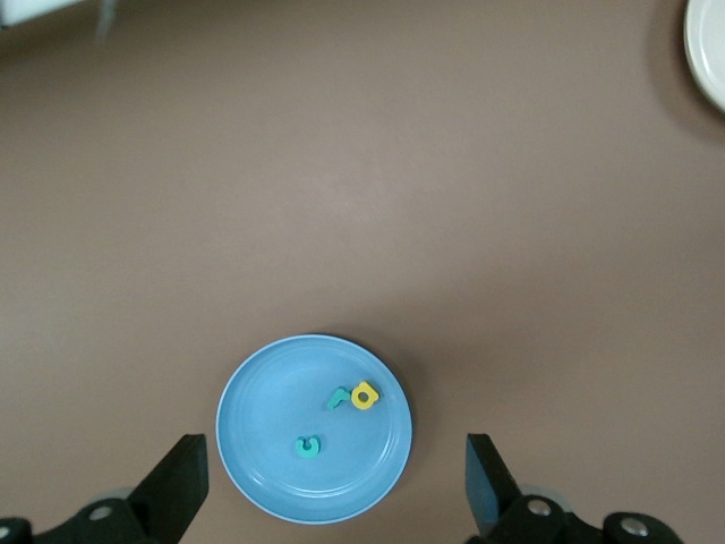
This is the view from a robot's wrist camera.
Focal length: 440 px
**Question:** Give the depth of the surface at (x=608, y=169) relative to the camera.
[1] 44.1 cm
[2] 28.3 cm
**Answer:** [1] 44.1 cm

**Question:** Estimate the distance that separates the surface at (x=144, y=275) and the surface at (x=404, y=283).
[1] 14.2 cm
[2] 7.5 cm
[3] 51.9 cm
[4] 27.2 cm
**Answer:** [4] 27.2 cm

**Question:** If I'm looking through this camera, how far away is the surface at (x=32, y=262)?
[1] 45.7 cm
[2] 22.1 cm
**Answer:** [1] 45.7 cm

